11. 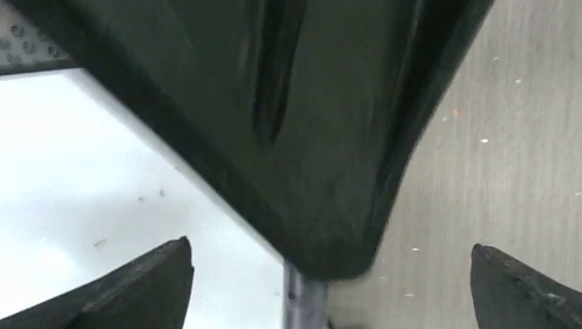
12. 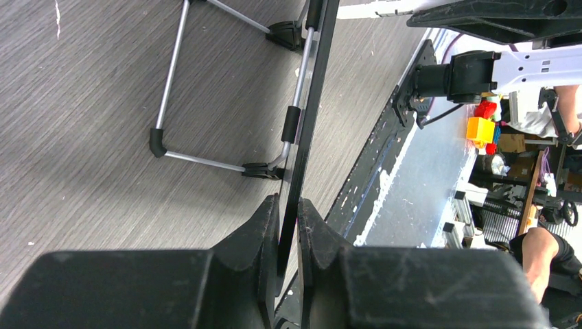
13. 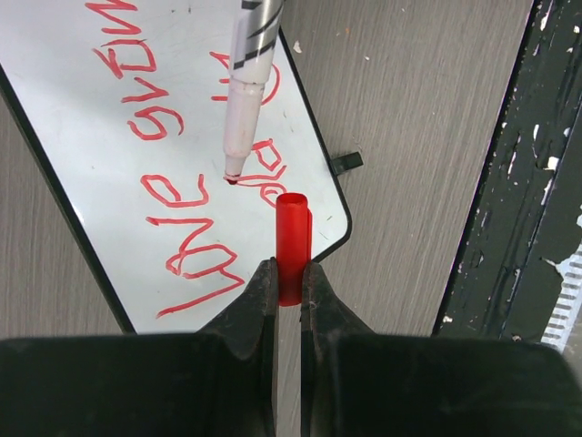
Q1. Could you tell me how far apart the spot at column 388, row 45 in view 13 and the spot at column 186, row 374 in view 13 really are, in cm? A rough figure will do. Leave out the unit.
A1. 37

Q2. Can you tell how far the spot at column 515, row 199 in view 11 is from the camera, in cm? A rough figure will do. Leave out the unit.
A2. 36

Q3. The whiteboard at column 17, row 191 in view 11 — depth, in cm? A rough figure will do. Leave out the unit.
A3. 27

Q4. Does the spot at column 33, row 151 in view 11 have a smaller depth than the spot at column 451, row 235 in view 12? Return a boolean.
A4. True

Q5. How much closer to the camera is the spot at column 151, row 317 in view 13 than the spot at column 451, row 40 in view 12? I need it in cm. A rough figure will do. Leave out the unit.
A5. 49

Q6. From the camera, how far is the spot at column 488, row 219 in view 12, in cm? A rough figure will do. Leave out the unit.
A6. 316

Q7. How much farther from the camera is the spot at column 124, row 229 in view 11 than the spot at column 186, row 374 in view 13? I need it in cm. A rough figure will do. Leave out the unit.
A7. 27

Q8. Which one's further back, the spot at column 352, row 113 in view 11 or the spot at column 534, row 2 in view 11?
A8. spot at column 534, row 2 in view 11

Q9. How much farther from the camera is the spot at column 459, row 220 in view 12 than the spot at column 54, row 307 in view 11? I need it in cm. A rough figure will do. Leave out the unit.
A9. 86

